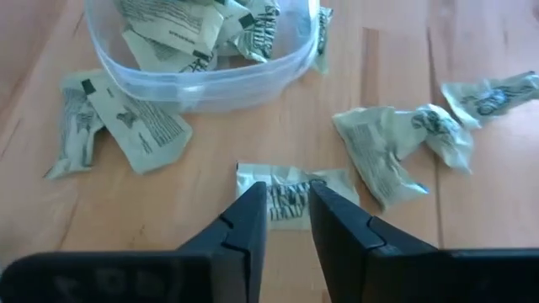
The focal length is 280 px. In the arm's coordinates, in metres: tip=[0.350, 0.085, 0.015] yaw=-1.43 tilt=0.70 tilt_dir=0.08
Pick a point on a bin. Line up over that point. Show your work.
Bin: at (197, 80)
Where the gripper would land: (287, 206)
Gap right in the image ~ -0.038 m
Gap up in the image ~ 0.040 m
Image right, in the arm's axes = (cos(yaw), sin(yaw)) = (cos(-1.43), sin(-1.43)) = (0.140, -0.990)
Image up, in the arm's axes = (-sin(yaw), cos(yaw)) = (0.990, 0.140)
Move = gap right * image right + gap up * image up = -0.038 * (0.140, -0.990) + 0.040 * (0.990, 0.140) = (0.034, 0.043) m
New position = tip + move = (0.350, 0.085) + (0.034, 0.043) = (0.384, 0.128) m
Length of the move = sqrt(0.034**2 + 0.043**2) = 0.055 m
Already lined up (within 0.02 m)? 0.055 >= 0.02, so no
